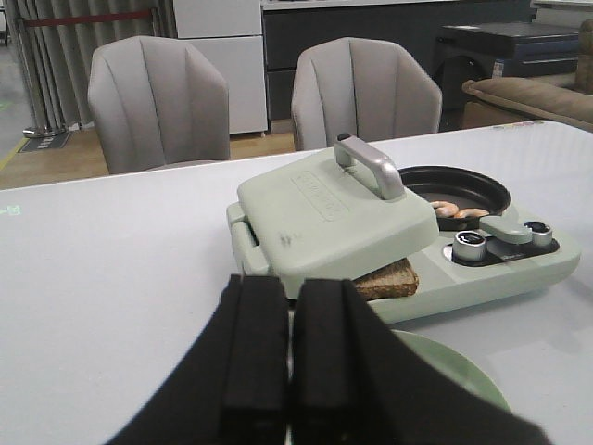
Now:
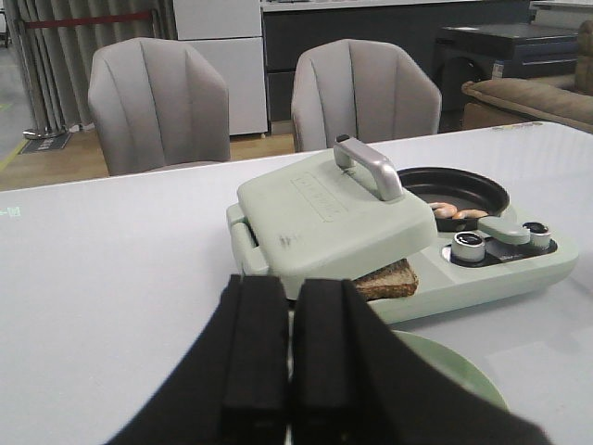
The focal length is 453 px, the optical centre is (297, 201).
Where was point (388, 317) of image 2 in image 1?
[388, 317]
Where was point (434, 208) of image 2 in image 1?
[435, 207]
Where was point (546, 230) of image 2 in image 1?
[547, 229]
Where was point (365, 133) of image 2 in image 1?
[366, 131]
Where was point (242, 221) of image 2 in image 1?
[242, 220]
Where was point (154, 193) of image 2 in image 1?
[154, 192]
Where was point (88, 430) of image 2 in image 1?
[87, 430]
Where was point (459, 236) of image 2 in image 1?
[460, 236]
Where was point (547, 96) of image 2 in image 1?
[547, 95]
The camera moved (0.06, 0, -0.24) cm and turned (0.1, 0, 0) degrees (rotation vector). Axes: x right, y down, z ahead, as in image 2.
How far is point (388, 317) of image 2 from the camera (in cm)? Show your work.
Match in image 1: (388, 317)
Lens distortion: small
Without the rotation = (388, 317) rotated by (-0.1, 0, 0) degrees = (388, 318)
Parallax in y = 318 - 317 = 1 px, too small to triangulate
Estimated depth ≈ 44.6 cm
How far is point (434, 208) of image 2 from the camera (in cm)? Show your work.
Match in image 1: (435, 207)
Lens distortion: small
Without the rotation = (435, 207) rotated by (-0.1, 0, 0) degrees = (435, 208)
Parallax in x = 435 - 434 = 1 px, too small to triangulate
Estimated depth ≈ 60.0 cm
